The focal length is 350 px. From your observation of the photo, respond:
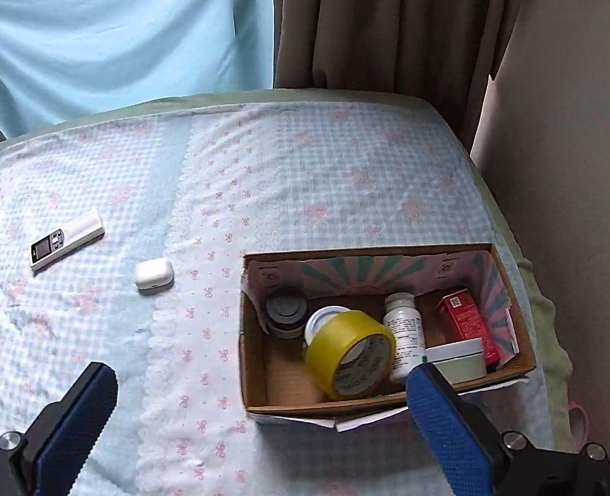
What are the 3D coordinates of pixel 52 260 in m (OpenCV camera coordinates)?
(-0.429, 0.015, 0.473)

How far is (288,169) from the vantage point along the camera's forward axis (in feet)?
1.992

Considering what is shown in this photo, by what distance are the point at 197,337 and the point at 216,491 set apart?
0.657 feet

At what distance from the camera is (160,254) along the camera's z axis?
49.7 centimetres

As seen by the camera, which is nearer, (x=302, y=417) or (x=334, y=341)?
(x=302, y=417)

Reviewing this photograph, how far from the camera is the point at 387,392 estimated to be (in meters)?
0.369

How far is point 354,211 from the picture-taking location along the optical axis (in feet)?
1.803

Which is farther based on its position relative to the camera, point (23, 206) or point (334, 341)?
point (23, 206)

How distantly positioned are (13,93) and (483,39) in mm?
1482

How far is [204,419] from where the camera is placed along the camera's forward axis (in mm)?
358

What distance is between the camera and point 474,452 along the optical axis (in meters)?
0.067

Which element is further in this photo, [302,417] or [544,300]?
[544,300]

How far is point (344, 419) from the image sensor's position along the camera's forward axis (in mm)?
290

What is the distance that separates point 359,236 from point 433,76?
605mm

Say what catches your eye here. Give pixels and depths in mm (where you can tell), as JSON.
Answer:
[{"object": "white bottle", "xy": [404, 329], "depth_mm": 383}, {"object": "green jar", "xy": [457, 362], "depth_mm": 319}, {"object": "yellow tape roll", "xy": [352, 353]}, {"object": "light blue cloth", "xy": [113, 9], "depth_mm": 707}, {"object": "beige wall", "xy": [594, 137]}, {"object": "red carton", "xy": [465, 325], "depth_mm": 389}]

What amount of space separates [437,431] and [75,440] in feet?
0.343

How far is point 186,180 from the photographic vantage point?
1.937 ft

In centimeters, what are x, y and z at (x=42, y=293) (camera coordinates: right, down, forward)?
(-42.7, 7.0, 43.8)
